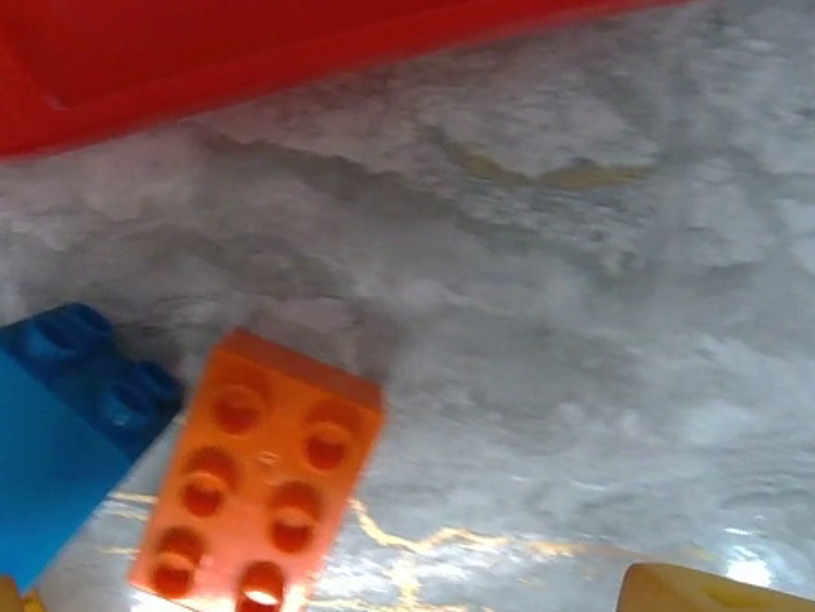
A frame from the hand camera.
A horizontal scan of the image sees the blue brick at x=17, y=453 before the red-orange brick at x=255, y=490. At which edge, right or left, does the scan finish?
right
If a tool must reach the blue brick at x=17, y=453 from the side facing the red-orange brick at x=255, y=490, is that left or right, from the camera's view?
right
